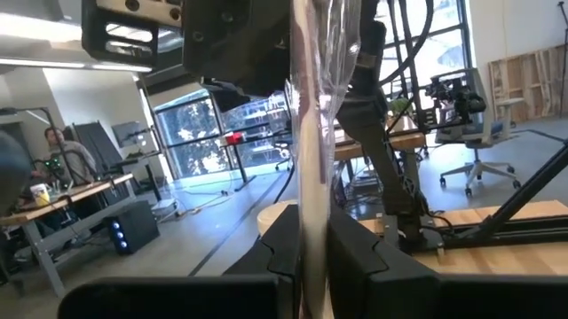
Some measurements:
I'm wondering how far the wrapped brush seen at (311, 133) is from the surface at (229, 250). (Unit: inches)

117.3 inches

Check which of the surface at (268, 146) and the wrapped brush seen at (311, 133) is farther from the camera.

the surface at (268, 146)

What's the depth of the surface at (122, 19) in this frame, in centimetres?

14.6 centimetres

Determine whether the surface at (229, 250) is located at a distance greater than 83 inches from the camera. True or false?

true

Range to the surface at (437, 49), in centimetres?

432.6 centimetres

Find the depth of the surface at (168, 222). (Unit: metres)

4.108 metres

